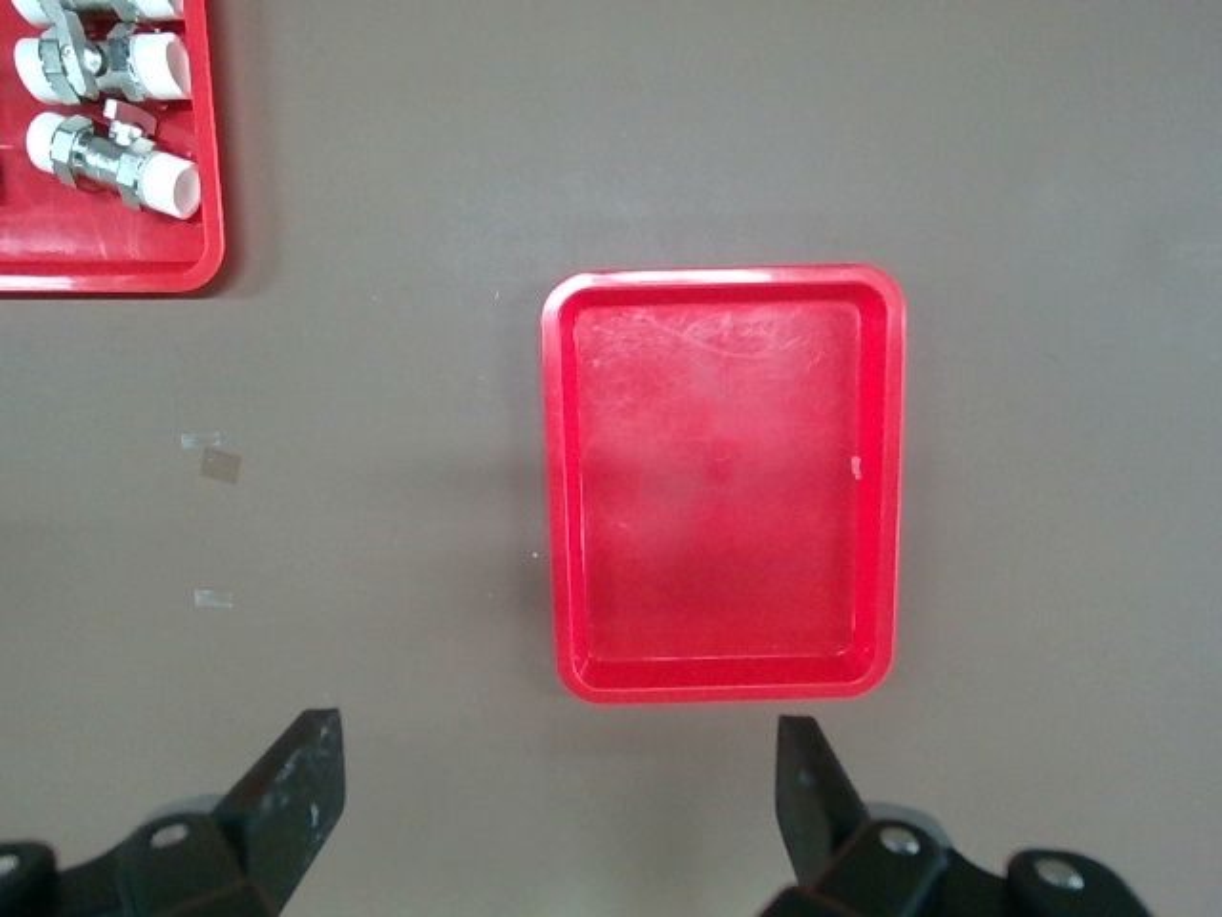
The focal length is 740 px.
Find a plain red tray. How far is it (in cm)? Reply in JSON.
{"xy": [726, 488], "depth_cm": 58.1}
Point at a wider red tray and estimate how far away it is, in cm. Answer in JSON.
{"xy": [115, 277], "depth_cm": 54.3}
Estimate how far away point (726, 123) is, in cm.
53.7
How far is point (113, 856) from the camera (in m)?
0.10
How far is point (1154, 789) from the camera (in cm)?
62.2
